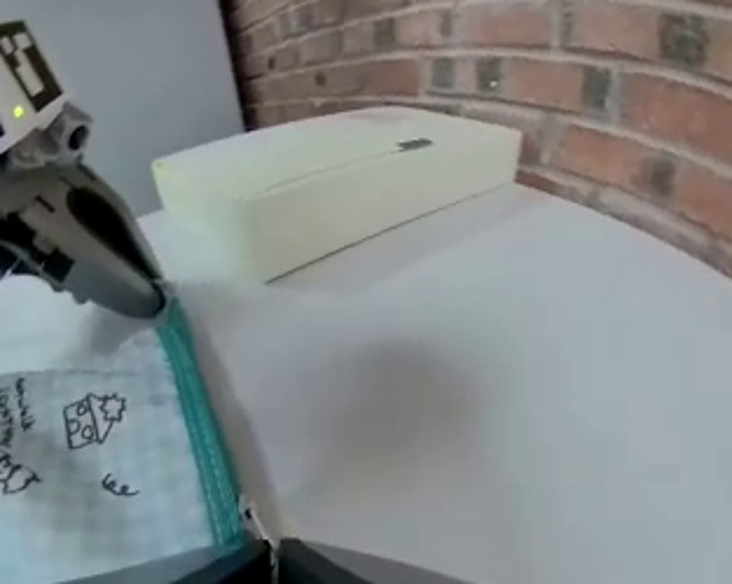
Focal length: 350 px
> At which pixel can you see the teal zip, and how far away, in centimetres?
<197, 419>, 12.0 centimeters
